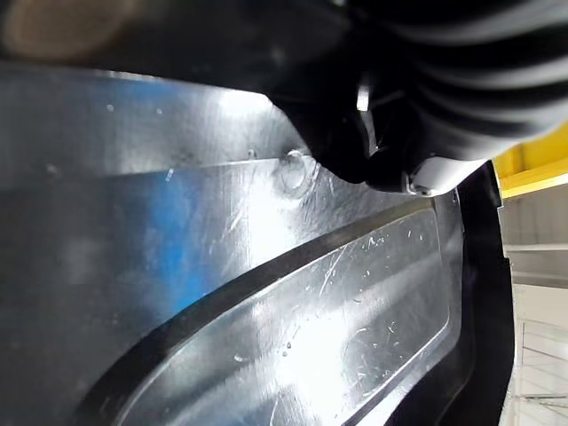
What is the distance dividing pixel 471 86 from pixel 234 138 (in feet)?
0.25

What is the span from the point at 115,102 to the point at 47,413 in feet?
0.30

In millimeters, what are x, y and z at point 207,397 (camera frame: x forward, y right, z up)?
(96, -30, -63)

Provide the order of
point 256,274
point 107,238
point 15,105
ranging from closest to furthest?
1. point 15,105
2. point 107,238
3. point 256,274

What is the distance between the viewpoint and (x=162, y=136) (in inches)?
4.08

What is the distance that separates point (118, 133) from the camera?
0.09 metres

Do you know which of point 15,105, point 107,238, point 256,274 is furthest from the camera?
point 256,274

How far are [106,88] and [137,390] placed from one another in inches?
3.52

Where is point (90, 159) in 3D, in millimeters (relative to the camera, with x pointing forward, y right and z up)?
(82, -62, 19)

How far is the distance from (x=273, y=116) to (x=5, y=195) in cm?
8.7

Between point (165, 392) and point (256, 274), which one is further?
point (256, 274)

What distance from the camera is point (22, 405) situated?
0.220ft

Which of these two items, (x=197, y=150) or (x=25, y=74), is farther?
(x=197, y=150)

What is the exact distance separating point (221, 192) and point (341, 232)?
65mm

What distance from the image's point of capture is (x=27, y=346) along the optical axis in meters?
0.07

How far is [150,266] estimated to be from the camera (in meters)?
0.09

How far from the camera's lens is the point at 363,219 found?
0.16m

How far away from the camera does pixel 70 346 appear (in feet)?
0.24

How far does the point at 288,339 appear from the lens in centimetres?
11.9

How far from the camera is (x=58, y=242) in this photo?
7.6 cm

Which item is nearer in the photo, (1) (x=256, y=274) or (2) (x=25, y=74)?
(2) (x=25, y=74)

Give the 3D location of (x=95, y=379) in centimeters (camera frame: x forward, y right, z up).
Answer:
(7.6, -5.6, -4.5)
